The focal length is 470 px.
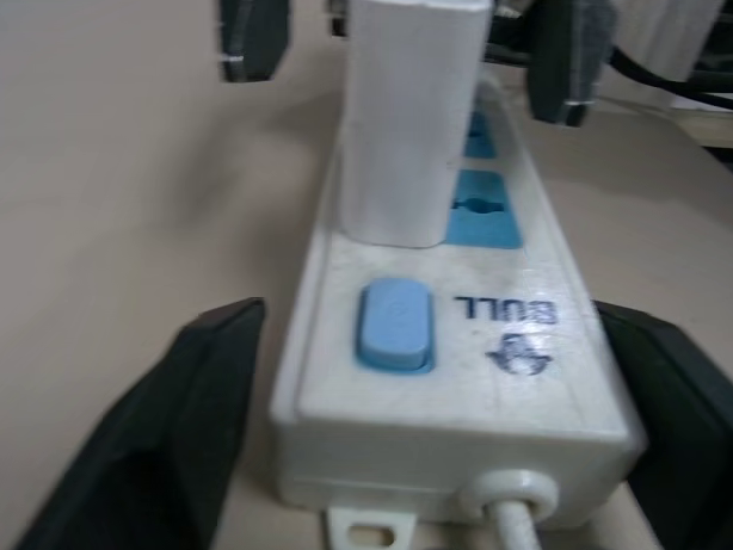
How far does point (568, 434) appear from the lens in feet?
0.233

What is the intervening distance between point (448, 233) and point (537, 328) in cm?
3.2

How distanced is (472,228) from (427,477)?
0.189 feet

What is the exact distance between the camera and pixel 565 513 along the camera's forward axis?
0.084m

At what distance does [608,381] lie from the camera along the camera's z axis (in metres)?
0.079

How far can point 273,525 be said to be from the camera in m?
0.089

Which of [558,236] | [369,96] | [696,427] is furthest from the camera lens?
[558,236]

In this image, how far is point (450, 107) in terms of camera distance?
0.277 ft

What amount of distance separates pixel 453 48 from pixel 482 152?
0.212 feet

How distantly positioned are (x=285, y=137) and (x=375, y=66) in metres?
0.123

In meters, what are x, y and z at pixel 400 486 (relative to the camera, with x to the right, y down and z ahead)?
(0.006, 0.037, 0.082)

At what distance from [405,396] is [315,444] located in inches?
0.65

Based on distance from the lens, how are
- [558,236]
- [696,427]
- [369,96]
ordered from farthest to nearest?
[558,236] → [369,96] → [696,427]

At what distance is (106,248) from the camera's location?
5.38 inches

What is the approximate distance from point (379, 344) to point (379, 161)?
36mm

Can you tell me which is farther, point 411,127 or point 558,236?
point 558,236

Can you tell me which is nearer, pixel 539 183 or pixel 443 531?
pixel 443 531

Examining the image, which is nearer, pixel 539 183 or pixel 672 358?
pixel 672 358

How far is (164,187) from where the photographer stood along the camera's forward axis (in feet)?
0.533

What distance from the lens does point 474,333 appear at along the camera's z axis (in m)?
0.087

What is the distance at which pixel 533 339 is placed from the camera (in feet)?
0.283

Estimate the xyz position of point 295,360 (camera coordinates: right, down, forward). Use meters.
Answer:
(-0.012, 0.015, 0.081)

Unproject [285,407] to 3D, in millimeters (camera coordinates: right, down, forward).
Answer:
(-13, 21, 74)
